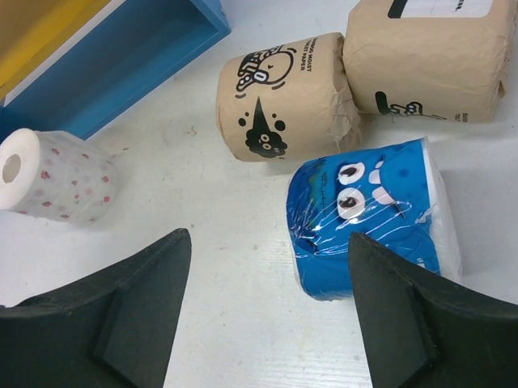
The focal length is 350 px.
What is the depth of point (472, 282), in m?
0.283
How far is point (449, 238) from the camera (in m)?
0.214
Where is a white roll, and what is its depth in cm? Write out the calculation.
Location: (52, 178)
Opposite edges: (45, 218), (62, 131)
Span in pixels = √((62 − 45)² + (218 − 131)²) = 89 px
Physical span ≈ 11.5 cm
Depth = focal length × physical span ÷ span in pixels = 350 × 11.5 ÷ 89 = 45.2 cm
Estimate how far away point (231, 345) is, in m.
0.366
